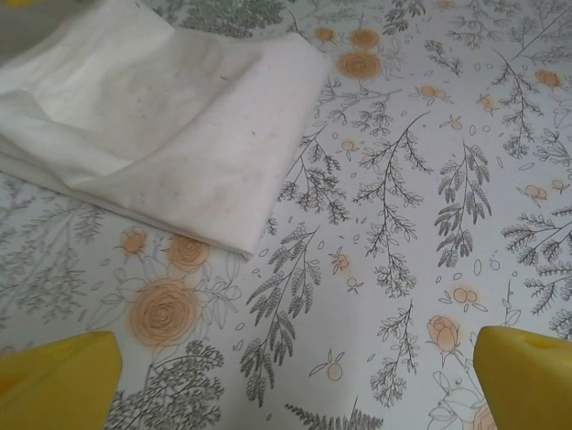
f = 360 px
Is it the case that the point at [139, 28] lies farther from the camera than the point at [354, 312]? Format: JSON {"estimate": true}
From where this photo was taken, how far away is the point at [60, 95]? (in cm) Format: JSON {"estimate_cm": 27.7}
Checking: how far is the point at [500, 120] from the point at [139, 28]? (in cm) Format: JSON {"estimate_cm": 31.0}
Which one's further back, the point at [275, 193] or the point at [500, 120]? Format: JSON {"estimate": "point at [500, 120]"}
Tell me the distance between the camera and the point at [353, 227]. (in cm) Format: JSON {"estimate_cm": 23.5}
Is the point at [15, 243] more than 10cm from where the picture was taken? Format: JSON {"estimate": true}
